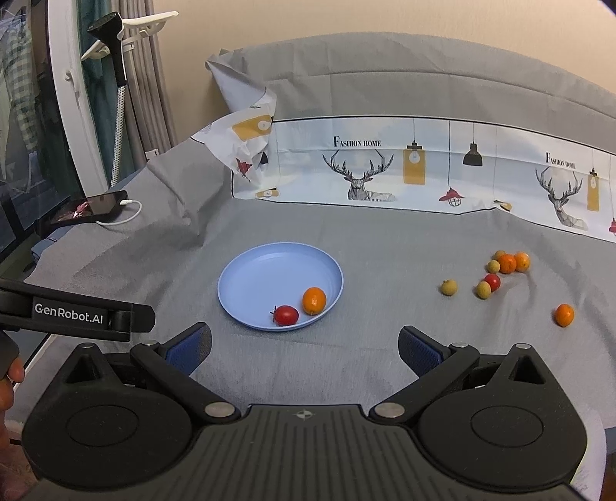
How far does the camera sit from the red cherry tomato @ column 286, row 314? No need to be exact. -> 38cm.
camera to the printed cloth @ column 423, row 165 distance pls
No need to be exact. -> 69cm.
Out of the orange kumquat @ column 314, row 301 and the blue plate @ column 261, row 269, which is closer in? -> The orange kumquat.
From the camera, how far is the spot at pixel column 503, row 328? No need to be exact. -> 34cm.
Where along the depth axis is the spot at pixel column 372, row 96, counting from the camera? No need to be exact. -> 64cm.
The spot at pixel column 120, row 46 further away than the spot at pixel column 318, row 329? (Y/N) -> Y.
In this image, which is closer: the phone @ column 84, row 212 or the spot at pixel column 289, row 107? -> The phone @ column 84, row 212.
